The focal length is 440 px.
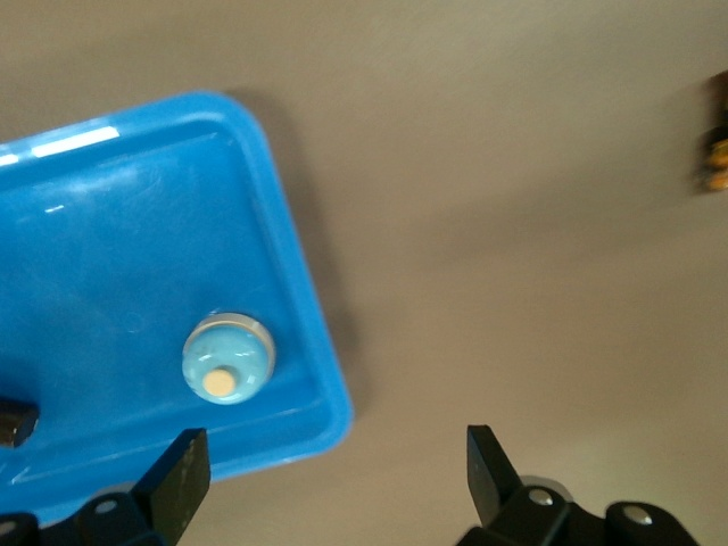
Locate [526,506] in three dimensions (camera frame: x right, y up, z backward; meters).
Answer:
(0.037, -0.054, -0.101)

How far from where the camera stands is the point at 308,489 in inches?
15.21

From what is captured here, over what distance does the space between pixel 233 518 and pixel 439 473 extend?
0.19 metres

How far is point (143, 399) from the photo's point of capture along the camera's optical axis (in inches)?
13.43

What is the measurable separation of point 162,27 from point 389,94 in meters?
0.14

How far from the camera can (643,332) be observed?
0.35m

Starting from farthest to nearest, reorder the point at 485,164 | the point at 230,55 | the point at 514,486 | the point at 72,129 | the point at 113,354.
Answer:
the point at 113,354 > the point at 485,164 > the point at 230,55 > the point at 72,129 > the point at 514,486

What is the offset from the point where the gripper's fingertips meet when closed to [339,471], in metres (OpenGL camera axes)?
(-0.013, -0.111, -0.218)

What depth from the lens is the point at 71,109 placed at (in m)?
0.27

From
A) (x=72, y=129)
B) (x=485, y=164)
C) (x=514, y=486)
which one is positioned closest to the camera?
(x=514, y=486)

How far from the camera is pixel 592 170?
307 mm

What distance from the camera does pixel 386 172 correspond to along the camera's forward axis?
0.979 feet

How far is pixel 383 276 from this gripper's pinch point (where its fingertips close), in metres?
0.17

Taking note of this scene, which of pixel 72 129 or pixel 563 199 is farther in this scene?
pixel 563 199

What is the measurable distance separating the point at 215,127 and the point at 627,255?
1.004 feet

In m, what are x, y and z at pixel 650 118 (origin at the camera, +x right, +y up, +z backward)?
(0.194, 0.107, -0.298)

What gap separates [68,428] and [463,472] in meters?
0.33

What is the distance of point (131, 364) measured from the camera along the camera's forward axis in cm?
33.0

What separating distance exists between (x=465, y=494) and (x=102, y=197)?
382mm

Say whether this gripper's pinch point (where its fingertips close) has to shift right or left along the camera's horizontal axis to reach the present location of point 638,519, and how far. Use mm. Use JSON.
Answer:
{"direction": "right", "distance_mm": 69}

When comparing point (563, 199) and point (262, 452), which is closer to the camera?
point (563, 199)

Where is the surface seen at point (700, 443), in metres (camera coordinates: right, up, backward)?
(0.305, -0.154, -0.399)

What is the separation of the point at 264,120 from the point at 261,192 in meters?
0.05

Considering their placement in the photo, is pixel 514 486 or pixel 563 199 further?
pixel 563 199

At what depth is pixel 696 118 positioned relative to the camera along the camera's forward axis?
300 millimetres

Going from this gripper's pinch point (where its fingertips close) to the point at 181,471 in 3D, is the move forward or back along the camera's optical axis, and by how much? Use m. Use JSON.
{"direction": "back", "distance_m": 0.037}

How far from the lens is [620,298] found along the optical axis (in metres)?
0.34
